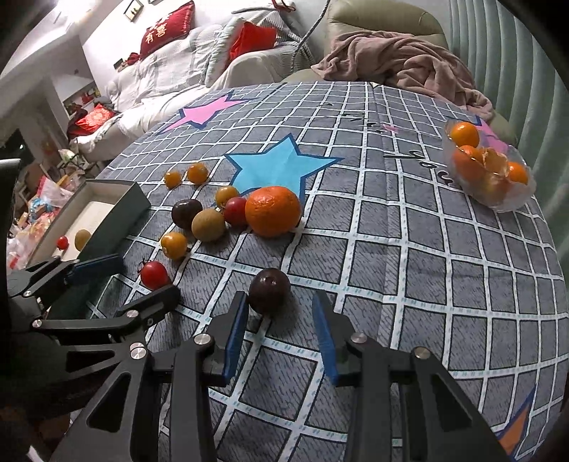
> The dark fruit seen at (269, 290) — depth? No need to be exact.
12 centimetres from the camera.
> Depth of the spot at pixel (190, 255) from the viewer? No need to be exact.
I'd estimate 16 centimetres.
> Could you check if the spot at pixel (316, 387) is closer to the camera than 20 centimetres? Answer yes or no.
Yes
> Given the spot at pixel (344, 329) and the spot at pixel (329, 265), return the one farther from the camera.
That's the spot at pixel (329, 265).
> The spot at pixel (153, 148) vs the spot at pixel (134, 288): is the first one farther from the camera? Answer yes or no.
Yes
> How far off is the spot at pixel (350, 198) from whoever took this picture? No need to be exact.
The spot at pixel (350, 198) sits about 17 centimetres away.
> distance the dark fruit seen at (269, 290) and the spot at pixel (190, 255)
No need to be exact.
About 8 centimetres apart.
